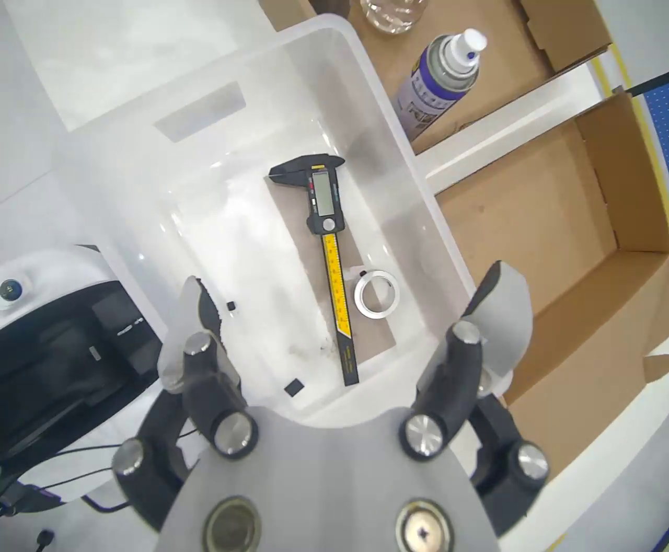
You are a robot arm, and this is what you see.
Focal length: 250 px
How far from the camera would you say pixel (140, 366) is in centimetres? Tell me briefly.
That's 65.0 centimetres.
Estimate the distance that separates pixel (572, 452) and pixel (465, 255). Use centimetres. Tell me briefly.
Somewhere around 36.8 centimetres.
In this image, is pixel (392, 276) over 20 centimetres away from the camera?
Yes
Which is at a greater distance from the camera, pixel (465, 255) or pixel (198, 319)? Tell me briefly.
Probably pixel (465, 255).
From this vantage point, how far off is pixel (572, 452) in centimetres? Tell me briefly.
Roughly 34.4 centimetres.
